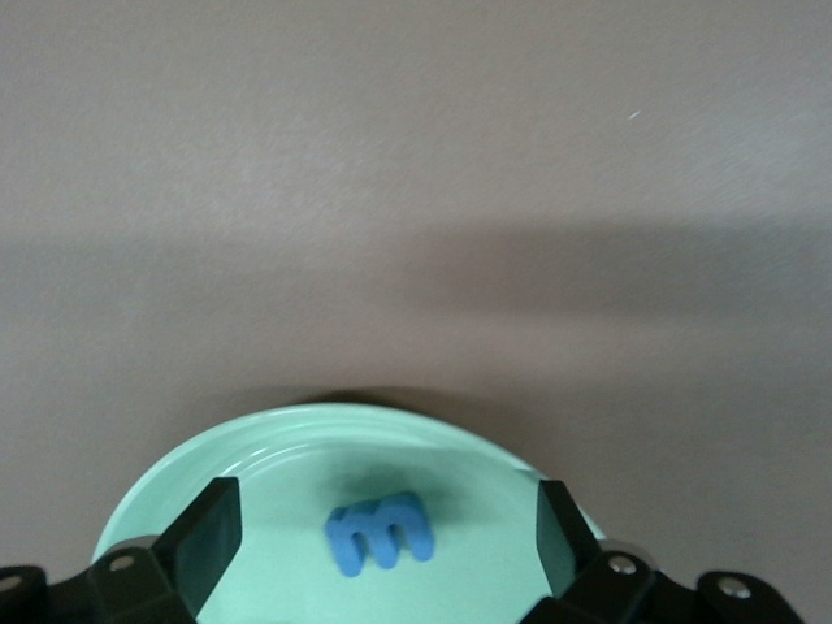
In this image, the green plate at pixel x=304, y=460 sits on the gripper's left.
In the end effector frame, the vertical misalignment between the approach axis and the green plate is 7 millimetres up.
